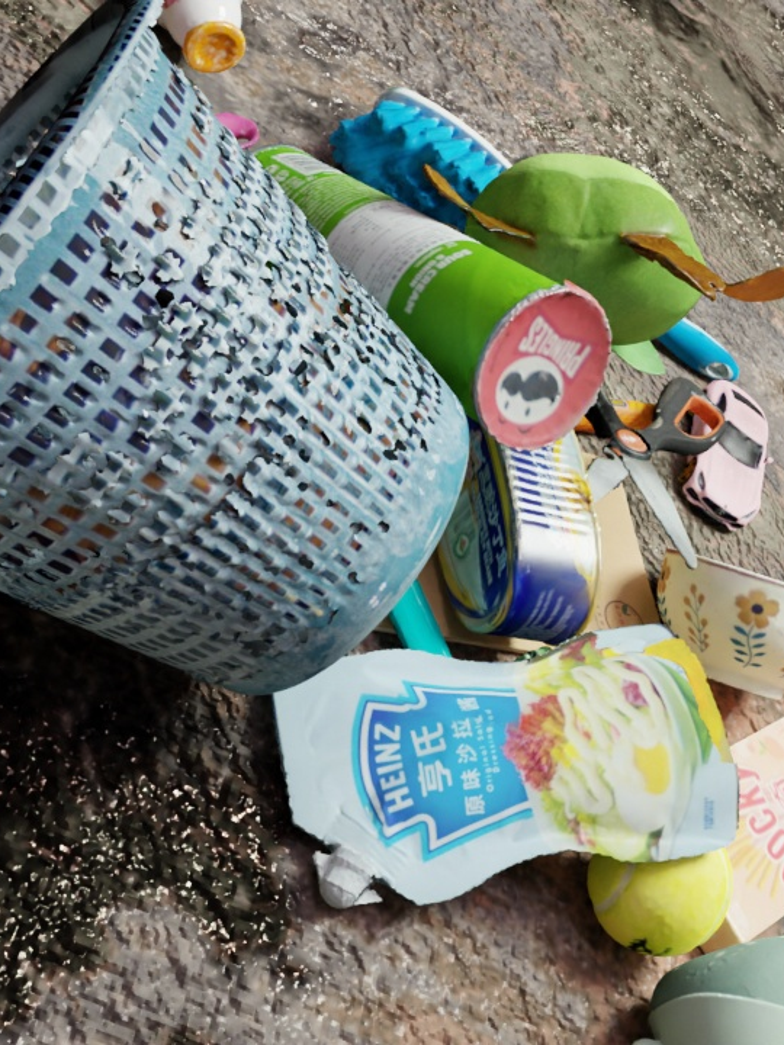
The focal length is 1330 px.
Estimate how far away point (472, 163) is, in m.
0.823
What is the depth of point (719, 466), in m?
0.848
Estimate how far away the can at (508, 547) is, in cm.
65.8
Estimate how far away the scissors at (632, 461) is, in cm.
76.2
